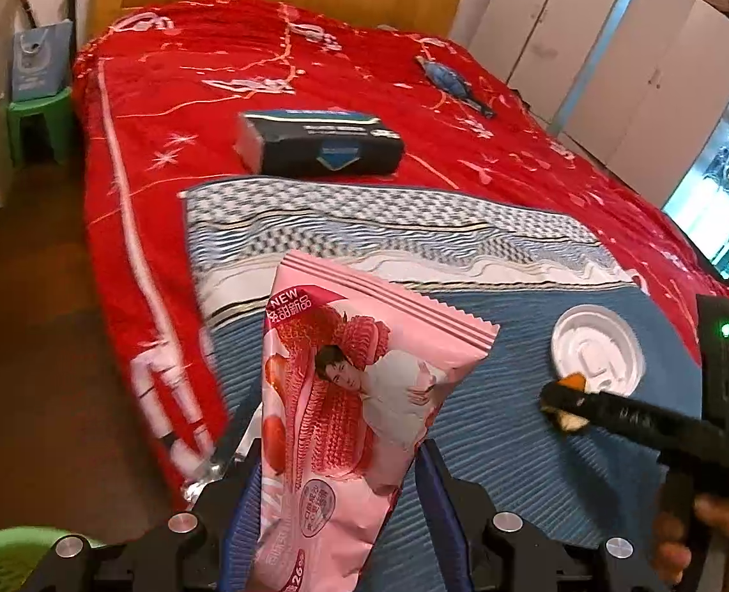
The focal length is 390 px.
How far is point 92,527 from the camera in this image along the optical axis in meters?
0.464

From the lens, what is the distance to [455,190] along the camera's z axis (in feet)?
1.621

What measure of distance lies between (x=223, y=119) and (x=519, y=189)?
477 millimetres

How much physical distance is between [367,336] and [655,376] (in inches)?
18.10

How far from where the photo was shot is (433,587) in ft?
0.490

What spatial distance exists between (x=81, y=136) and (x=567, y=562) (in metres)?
1.752

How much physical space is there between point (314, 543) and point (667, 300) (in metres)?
0.807

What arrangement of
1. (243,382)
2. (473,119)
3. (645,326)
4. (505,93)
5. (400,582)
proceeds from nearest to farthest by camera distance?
1. (400,582)
2. (243,382)
3. (645,326)
4. (473,119)
5. (505,93)

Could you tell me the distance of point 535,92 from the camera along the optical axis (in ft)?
6.039

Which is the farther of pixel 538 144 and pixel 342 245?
pixel 538 144

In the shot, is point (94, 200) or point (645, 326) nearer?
point (94, 200)

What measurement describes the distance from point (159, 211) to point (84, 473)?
538 mm

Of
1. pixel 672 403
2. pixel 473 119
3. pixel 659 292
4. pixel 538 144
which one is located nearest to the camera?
pixel 672 403

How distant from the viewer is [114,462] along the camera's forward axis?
0.564m

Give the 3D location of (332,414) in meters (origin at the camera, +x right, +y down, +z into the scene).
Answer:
(-0.008, 0.030, 0.096)

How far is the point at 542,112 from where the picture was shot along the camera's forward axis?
6.077 ft

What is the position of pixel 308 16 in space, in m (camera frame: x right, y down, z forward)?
(-0.178, -1.029, 1.158)

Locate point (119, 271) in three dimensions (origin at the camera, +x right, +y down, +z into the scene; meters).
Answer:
(-0.207, -0.028, 0.290)

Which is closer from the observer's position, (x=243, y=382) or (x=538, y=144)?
(x=243, y=382)

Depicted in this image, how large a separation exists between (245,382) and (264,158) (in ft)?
0.789

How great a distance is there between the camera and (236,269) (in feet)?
0.894

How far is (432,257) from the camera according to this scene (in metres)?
0.366

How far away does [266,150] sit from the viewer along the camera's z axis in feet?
1.181
